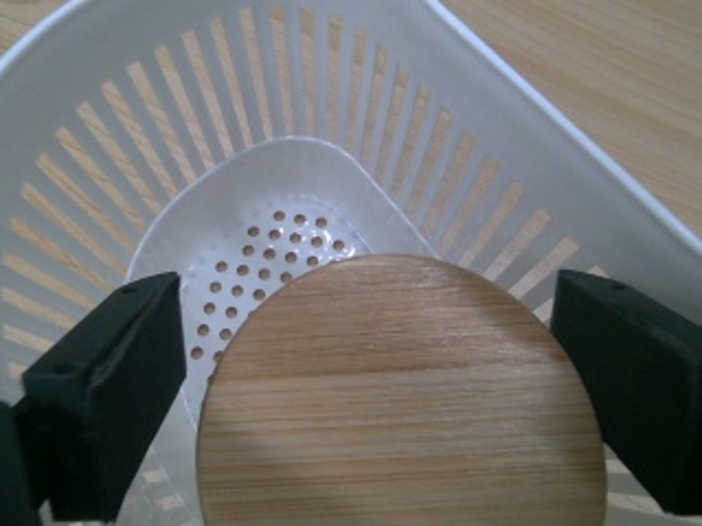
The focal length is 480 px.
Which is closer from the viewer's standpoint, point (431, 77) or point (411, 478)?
point (411, 478)

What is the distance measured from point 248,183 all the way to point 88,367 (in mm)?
125

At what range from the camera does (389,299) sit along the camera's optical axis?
89mm

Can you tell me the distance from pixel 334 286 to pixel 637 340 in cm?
4.8

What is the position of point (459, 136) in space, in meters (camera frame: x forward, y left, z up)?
(0.115, -0.026, 0.030)

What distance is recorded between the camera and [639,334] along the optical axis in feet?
0.23

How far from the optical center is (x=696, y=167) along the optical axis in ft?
0.69

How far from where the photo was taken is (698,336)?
2.65 inches

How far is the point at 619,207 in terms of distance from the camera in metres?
0.09

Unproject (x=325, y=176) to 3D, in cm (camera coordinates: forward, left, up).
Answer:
(18.0, 1.0, 3.3)

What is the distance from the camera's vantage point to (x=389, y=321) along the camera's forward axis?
0.285 feet

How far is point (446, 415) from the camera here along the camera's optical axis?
0.267 ft

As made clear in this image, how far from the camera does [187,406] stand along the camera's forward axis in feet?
0.52

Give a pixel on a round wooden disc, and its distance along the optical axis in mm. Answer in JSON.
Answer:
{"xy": [400, 399], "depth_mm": 82}

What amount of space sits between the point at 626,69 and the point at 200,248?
0.21 m

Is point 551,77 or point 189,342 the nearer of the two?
point 189,342

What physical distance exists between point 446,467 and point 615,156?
0.597 ft

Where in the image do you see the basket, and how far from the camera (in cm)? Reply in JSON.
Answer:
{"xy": [23, 165], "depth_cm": 9.9}

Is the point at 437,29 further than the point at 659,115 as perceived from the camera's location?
No
